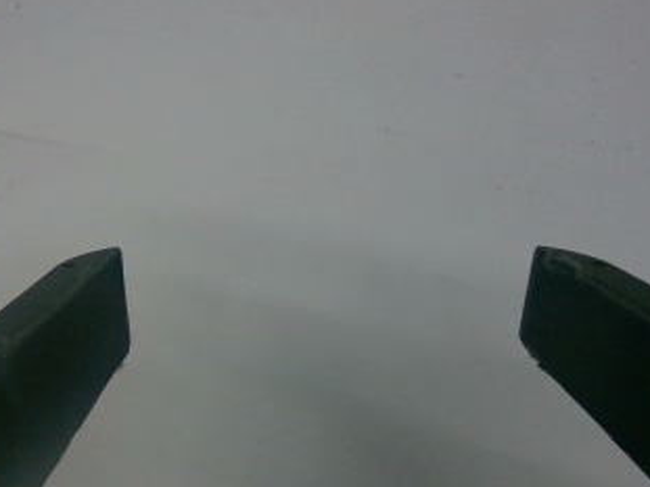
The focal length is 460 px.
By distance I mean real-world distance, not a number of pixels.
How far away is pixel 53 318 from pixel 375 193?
13.7cm

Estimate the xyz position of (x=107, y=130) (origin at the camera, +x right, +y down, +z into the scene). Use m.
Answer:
(-0.100, -0.052, 0.199)

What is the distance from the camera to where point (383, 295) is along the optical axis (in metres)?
0.161

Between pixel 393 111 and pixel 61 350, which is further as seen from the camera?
pixel 393 111

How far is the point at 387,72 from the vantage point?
224mm

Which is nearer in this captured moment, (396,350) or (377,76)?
(396,350)

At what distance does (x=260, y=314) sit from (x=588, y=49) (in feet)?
0.691

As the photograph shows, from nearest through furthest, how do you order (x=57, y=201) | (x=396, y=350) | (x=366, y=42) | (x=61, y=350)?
(x=61, y=350) → (x=396, y=350) → (x=57, y=201) → (x=366, y=42)

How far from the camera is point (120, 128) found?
0.200m

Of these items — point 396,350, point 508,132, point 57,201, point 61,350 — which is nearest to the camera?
point 61,350

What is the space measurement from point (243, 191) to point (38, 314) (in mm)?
123

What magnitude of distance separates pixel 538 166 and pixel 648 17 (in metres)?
0.130

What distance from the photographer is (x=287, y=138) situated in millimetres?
199

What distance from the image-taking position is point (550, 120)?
0.687 feet

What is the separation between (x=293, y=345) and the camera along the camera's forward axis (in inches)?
5.93

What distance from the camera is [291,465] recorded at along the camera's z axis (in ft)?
0.433

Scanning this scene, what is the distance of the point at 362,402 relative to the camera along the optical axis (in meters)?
0.142

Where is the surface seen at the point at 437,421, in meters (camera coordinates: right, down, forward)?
(0.034, 0.053, 0.141)

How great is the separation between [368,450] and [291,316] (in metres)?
0.048

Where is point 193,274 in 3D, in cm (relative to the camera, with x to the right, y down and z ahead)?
(-4.8, 1.1, 16.2)

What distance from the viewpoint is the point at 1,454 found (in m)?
0.058

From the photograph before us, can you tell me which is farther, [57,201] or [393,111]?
[393,111]

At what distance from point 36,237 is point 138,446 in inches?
3.66
